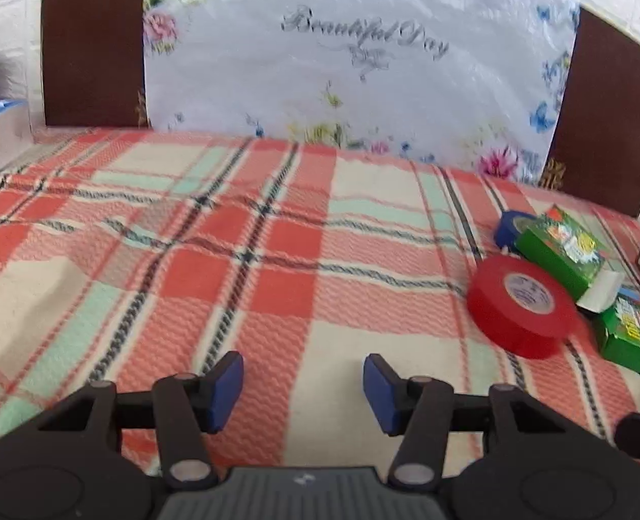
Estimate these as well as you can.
How long would a straight line from the red tape roll at x=520, y=306 to the blue tape roll at x=508, y=228 be? Tell me briefly. Roughly 3.5 inches.
In this picture, how far from the camera is the blue tape roll at x=508, y=228? Tell me briefly. 9.9 inches from the camera.
Is the red tape roll at x=520, y=306 at less than 3 inches from the camera? Answer yes or no. No
Tell me how far into the scene point x=88, y=14 sits, measured from the camera. Tell me briefly. Maybe 11.9 inches.
